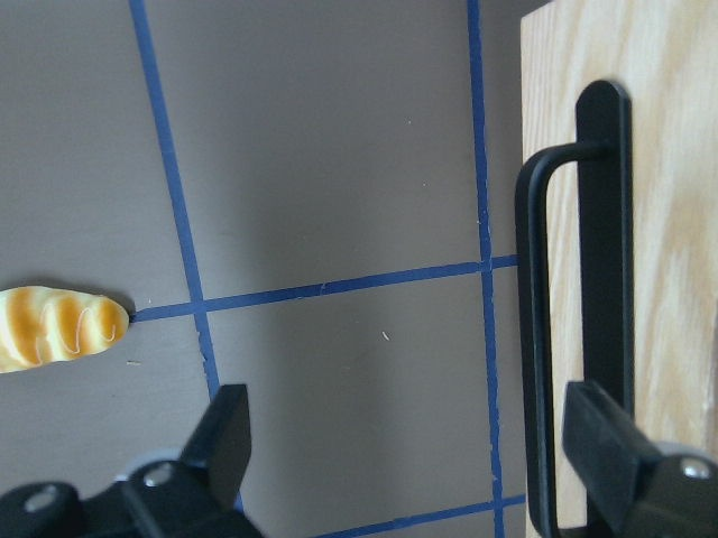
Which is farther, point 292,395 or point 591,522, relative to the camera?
point 292,395

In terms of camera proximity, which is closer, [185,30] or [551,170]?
[551,170]

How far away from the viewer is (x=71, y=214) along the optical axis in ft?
1.245

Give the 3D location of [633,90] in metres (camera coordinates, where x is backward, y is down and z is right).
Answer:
(-0.198, -0.067, 0.100)

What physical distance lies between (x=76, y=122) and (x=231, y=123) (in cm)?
10.6

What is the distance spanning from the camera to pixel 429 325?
0.442m

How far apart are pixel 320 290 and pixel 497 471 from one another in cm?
24.2

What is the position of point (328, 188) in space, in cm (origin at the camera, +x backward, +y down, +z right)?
(-40.3, -6.0, -3.1)

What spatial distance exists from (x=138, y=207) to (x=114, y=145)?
4.7 centimetres

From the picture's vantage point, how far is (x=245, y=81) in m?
0.377

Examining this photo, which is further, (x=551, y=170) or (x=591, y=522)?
(x=591, y=522)

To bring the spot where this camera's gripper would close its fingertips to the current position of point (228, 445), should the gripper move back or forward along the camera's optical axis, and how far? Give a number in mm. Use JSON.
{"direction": "back", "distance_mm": 37}

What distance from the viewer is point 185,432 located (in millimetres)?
432

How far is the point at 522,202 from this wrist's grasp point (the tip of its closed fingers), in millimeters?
81

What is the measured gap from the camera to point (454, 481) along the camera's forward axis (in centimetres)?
48.3

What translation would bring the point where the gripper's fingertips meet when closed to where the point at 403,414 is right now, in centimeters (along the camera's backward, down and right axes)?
(-29.9, 9.0, 1.9)

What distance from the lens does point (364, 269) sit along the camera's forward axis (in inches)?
16.63

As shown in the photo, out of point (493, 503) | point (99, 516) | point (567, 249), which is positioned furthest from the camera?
point (493, 503)

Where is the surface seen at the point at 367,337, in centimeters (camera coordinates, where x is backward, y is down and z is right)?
(-43.7, 5.9, -0.1)

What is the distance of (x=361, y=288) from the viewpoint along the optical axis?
426mm

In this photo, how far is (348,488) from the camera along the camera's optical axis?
1.534 ft

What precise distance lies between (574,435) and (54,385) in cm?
40.4

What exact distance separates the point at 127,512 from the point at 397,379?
0.368 m

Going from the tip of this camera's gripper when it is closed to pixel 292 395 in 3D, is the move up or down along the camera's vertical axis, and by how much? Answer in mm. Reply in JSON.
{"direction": "down", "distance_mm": 68}

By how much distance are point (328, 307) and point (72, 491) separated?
0.331m

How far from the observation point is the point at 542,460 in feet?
0.651

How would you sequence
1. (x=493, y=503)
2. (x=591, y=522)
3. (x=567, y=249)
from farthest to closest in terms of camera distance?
(x=493, y=503) > (x=567, y=249) > (x=591, y=522)
